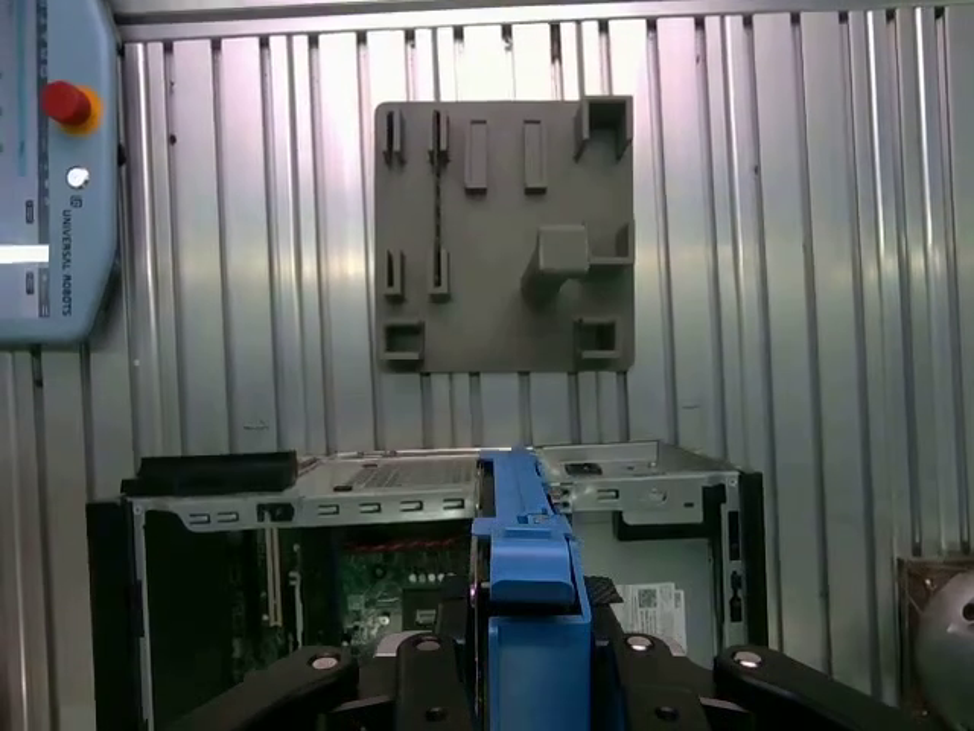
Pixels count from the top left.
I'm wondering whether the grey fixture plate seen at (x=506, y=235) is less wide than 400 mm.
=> yes
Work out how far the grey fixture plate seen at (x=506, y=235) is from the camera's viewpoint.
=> Approximately 19.1 in.
